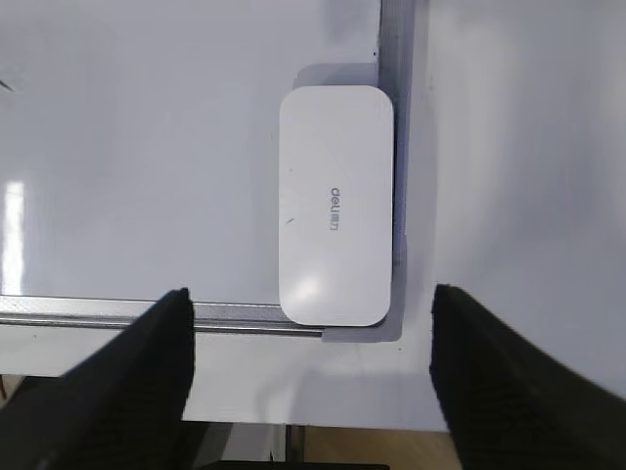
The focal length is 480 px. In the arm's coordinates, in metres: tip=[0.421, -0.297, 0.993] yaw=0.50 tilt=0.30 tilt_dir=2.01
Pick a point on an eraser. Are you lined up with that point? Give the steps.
Eraser: at (336, 206)
Going straight down, the gripper lands at: (301, 232)
Offset right in the picture ≈ 0.019 m
Offset up in the picture ≈ 0.015 m
Picture right, in the arm's axes = (cos(yaw), sin(yaw)) = (cos(0.50), sin(0.50)) = (0.878, 0.479)
Picture up, in the arm's axes = (-sin(yaw), cos(yaw)) = (-0.479, 0.878)
Move = offset right * picture right + offset up * picture up = 0.019 * (0.878, 0.479) + 0.015 * (-0.479, 0.878) = (0.009, 0.022) m
New position = tip + move = (0.421, -0.297) + (0.009, 0.022) = (0.430, -0.275) m
Length of the move = sqrt(0.009^2 + 0.022^2) = 0.024 m
Lined up (within 0.02 m)? 0.024 >= 0.02, so no
